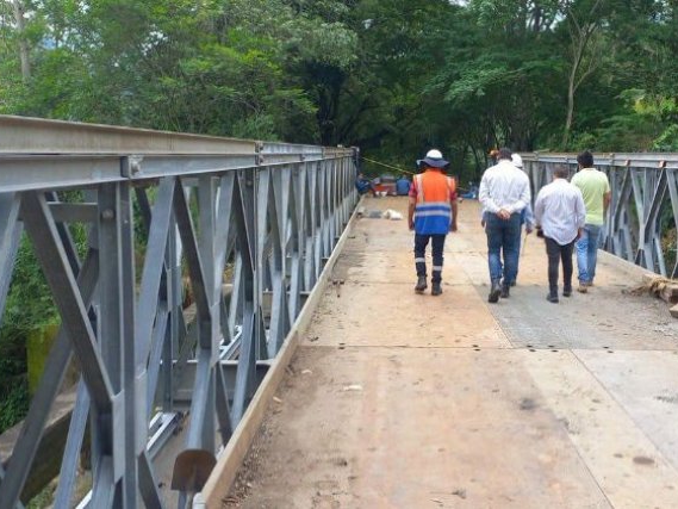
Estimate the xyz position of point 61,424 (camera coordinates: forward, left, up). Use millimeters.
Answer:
(8702, 2943, -1809)

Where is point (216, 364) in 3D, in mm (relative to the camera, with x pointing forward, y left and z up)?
(4303, 648, -580)

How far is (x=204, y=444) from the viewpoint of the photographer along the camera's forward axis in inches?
161

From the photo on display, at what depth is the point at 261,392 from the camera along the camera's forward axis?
15.1 ft

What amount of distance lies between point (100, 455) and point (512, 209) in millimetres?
5843

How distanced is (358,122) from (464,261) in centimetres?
1943

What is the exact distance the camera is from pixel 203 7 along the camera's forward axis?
17065 mm

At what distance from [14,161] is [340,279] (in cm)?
701

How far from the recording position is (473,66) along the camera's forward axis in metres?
22.7

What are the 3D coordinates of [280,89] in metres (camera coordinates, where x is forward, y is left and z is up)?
(18.53, 1.33, 3.76)

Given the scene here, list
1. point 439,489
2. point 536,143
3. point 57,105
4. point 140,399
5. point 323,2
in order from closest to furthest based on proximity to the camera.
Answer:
point 140,399
point 439,489
point 57,105
point 323,2
point 536,143

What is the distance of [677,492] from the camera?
142 inches

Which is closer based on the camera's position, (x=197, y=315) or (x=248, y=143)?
(x=197, y=315)

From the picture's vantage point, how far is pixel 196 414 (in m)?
4.00

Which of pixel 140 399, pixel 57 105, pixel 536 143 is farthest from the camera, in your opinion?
pixel 536 143

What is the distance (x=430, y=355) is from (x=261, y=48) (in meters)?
13.1

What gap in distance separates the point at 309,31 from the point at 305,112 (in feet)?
6.39

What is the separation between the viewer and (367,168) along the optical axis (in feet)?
110

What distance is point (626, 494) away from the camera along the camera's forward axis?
3594mm

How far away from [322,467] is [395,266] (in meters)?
6.16

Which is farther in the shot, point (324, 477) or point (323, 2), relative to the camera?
point (323, 2)

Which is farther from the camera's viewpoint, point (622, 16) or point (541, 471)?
point (622, 16)

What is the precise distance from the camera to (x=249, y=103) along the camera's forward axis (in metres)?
18.3
